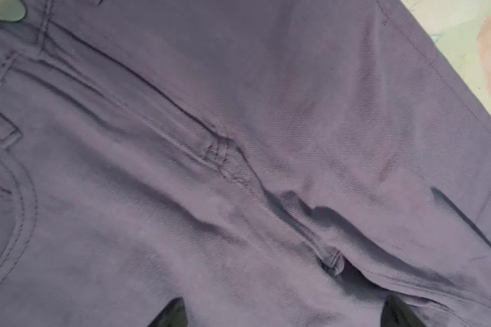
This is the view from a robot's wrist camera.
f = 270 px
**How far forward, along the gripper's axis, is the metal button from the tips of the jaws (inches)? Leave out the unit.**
4.7

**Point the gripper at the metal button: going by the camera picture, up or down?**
up

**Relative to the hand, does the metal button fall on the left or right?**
left

